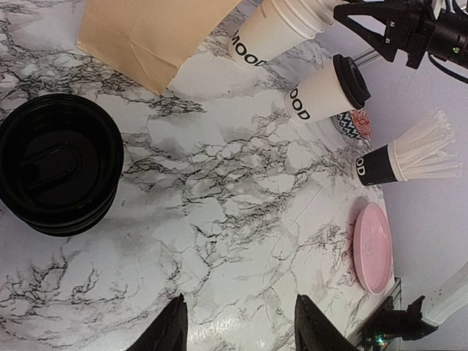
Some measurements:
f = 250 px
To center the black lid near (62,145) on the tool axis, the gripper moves 5in left and 2in up.
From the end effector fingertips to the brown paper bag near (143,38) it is 8in.
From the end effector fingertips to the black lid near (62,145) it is 6in.
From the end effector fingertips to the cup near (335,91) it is 12in.
